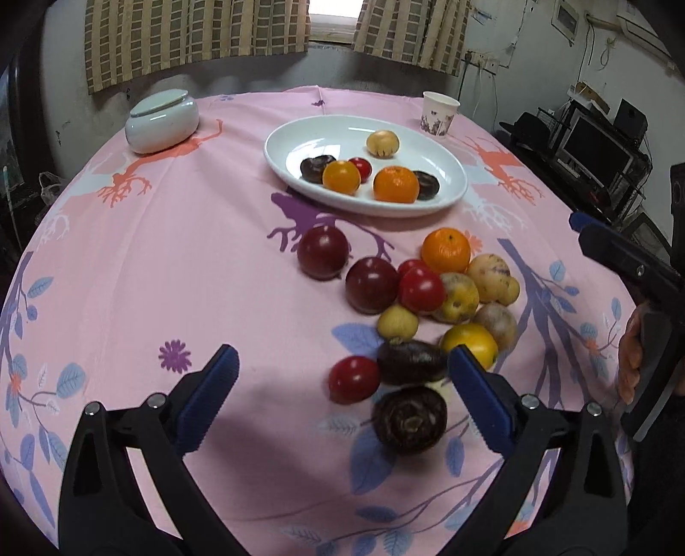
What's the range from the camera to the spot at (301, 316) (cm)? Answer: Its depth is about 18.4 centimetres.
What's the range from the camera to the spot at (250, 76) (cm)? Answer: Its depth is about 76.6 centimetres.
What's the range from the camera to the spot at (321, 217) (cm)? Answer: Its depth is about 23.6 centimetres.
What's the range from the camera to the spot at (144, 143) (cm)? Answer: Its depth is about 28.7 centimetres.
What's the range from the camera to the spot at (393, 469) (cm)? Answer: Its depth is about 12.2 centimetres.
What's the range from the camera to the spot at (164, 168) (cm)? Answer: Its depth is about 28.0 centimetres.
